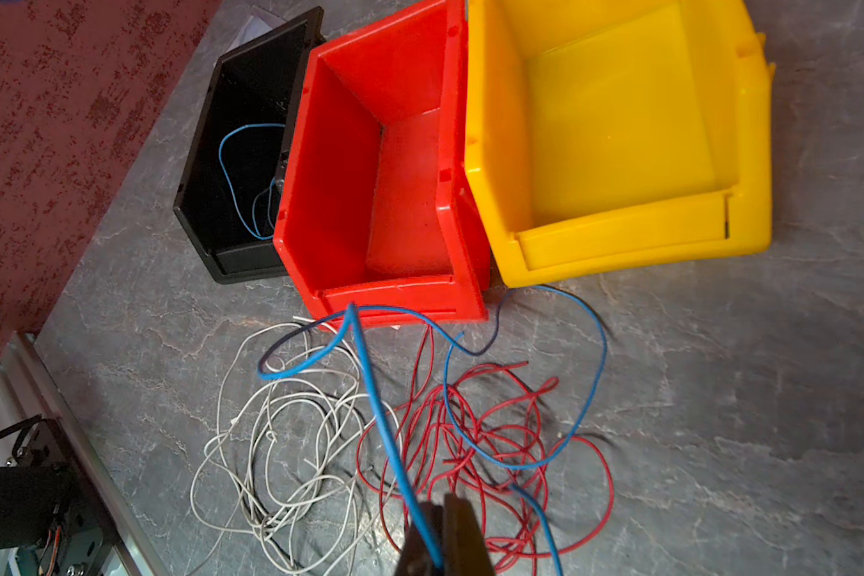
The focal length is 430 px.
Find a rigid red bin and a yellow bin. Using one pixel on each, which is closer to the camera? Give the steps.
Rigid red bin: pixel (380, 233), depth ~ 32.6 cm
Yellow bin: pixel (619, 151), depth ~ 25.7 cm
Compare the depths: 25.7 < 32.6
Answer: yellow bin
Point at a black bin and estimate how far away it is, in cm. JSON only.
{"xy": [261, 71], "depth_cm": 37.8}
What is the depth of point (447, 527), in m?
0.083
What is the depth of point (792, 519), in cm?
17.6
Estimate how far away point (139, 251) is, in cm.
50.0
